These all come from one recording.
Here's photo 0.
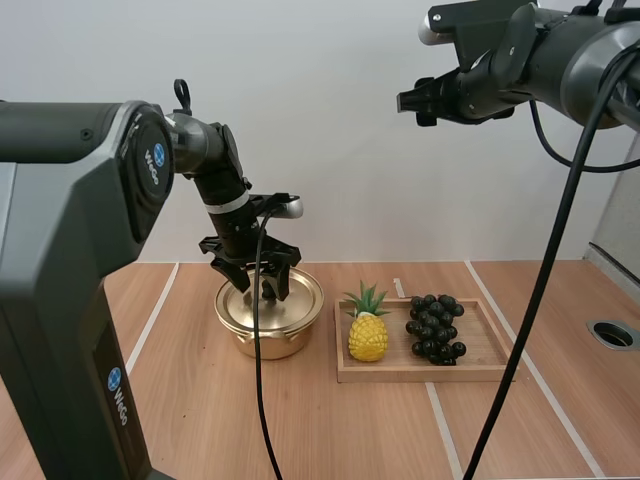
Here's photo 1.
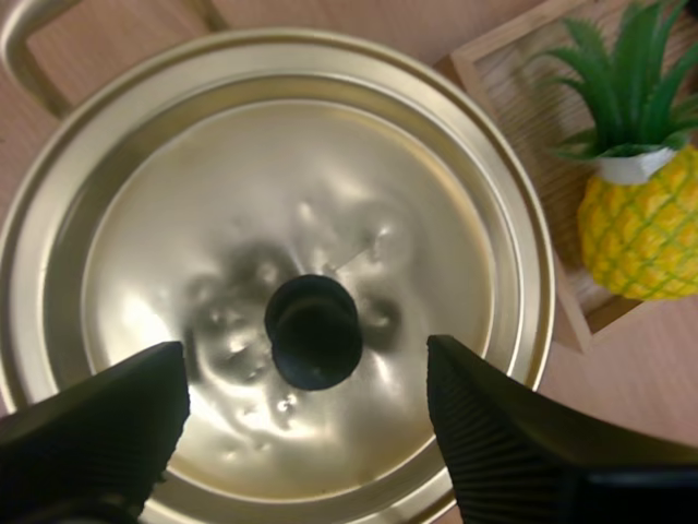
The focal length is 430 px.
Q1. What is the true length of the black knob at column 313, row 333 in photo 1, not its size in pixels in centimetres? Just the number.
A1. 3.4

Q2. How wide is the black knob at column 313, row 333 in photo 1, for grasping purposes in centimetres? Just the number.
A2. 2.3

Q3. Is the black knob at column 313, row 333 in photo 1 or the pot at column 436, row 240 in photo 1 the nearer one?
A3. black knob

